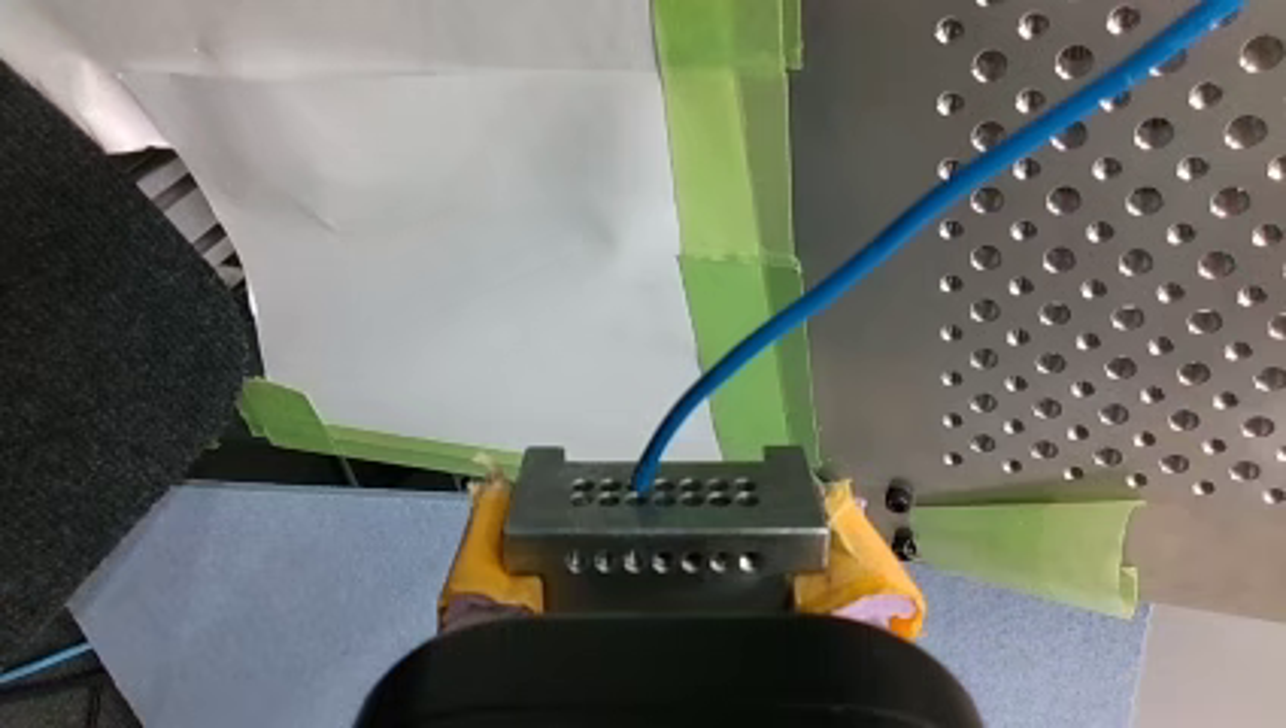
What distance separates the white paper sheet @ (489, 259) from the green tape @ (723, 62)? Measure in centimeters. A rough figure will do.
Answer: 14 cm
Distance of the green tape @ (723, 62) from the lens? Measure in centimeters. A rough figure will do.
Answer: 27 cm
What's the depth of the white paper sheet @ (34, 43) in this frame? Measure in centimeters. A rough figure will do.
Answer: 40 cm
